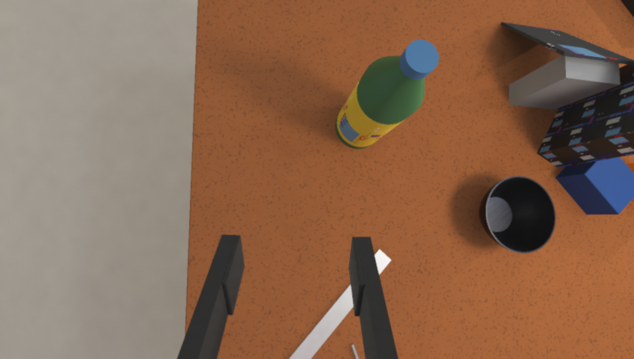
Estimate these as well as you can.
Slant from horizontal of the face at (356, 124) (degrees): 90°
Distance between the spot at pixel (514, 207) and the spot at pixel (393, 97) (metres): 0.320 m
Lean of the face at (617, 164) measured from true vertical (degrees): 90°
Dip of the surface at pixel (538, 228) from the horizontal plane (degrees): 67°
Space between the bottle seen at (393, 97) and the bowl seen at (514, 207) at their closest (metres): 0.167 m
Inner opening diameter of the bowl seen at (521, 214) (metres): 0.104 m
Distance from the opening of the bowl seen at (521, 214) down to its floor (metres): 0.050 m
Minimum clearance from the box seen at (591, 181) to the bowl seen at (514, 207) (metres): 0.072 m
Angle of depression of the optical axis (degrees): 80°
